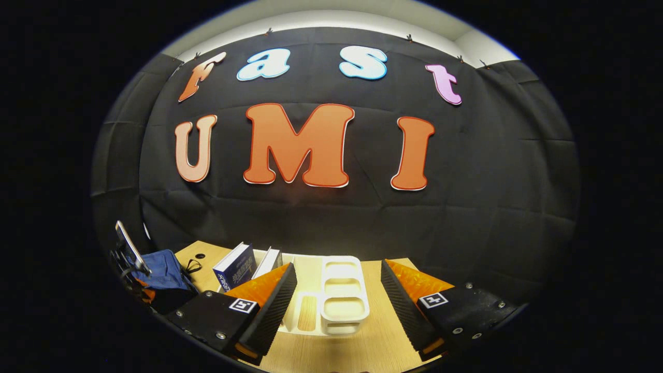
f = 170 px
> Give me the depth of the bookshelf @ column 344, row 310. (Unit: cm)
24.4
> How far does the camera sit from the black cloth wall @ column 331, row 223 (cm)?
55.9
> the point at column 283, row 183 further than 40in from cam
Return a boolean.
False
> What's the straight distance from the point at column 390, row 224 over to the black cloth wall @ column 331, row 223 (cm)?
21.0
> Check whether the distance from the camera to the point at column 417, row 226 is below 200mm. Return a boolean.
False
